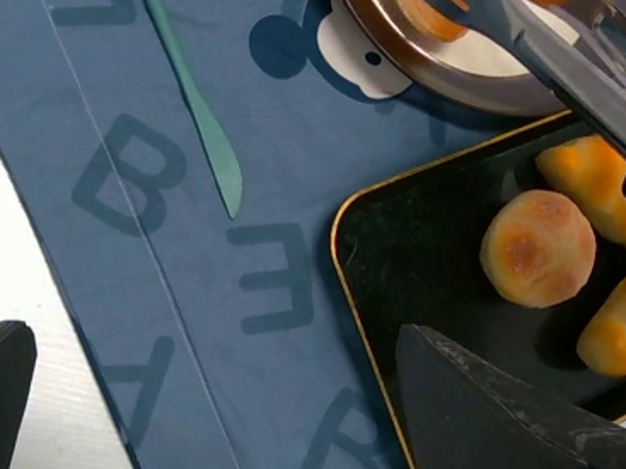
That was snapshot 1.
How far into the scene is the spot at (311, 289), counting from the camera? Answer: Approximately 36.4 cm.
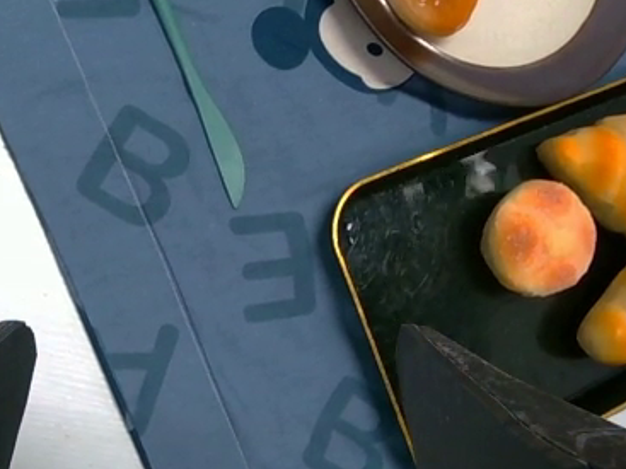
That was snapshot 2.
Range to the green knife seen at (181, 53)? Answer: Roughly 35.2 cm.
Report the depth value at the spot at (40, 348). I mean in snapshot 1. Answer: Looks like 31.1 cm.
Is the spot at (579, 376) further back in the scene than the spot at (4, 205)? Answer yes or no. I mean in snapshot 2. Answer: yes
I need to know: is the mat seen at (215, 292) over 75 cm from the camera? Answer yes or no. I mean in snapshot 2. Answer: no
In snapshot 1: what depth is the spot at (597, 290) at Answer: The depth is 42.9 cm.
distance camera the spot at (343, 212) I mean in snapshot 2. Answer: I'd say 37.2 cm.
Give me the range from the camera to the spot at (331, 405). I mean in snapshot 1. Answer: I'd estimate 36.3 cm.
